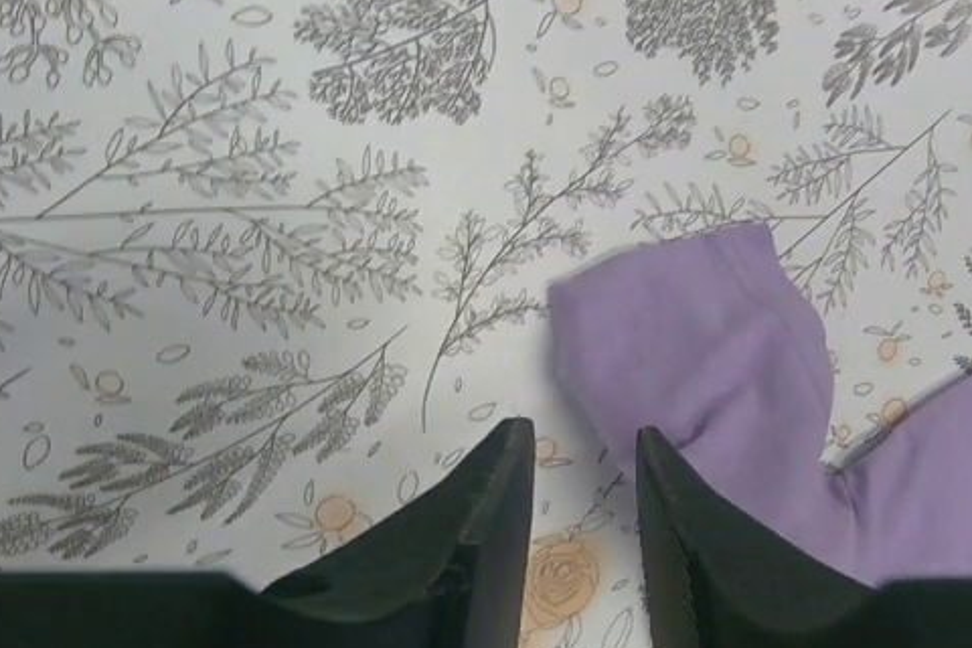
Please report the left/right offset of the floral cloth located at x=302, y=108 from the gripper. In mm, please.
74 millimetres to the left

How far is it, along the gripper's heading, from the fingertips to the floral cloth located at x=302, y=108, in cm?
approximately 10.0 centimetres

